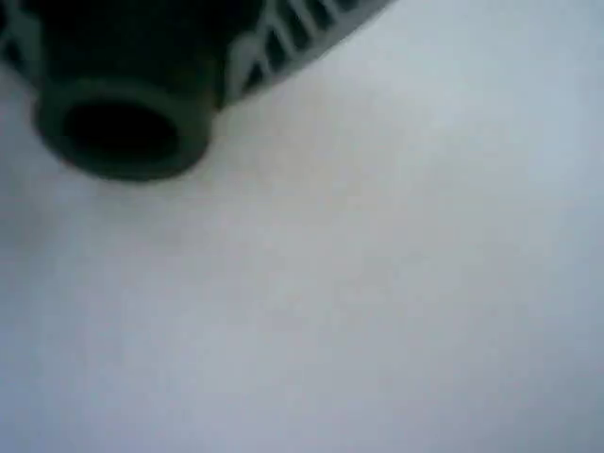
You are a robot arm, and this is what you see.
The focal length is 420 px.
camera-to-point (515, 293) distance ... 150 mm
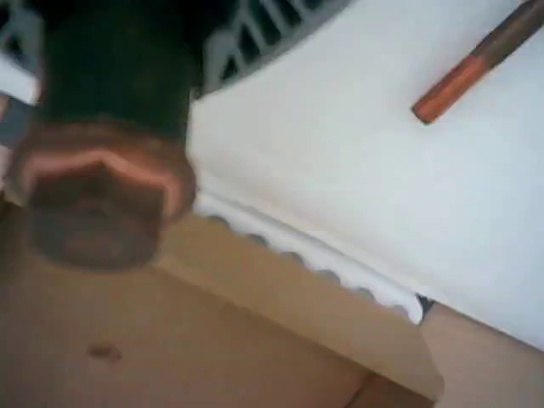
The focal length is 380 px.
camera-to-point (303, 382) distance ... 253 mm
